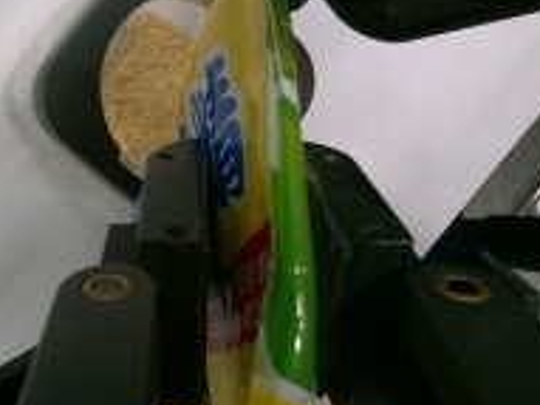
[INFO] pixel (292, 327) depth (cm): 8
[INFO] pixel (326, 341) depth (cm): 9
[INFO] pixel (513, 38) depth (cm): 37
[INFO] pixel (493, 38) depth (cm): 36
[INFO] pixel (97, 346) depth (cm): 6
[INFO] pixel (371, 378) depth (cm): 9
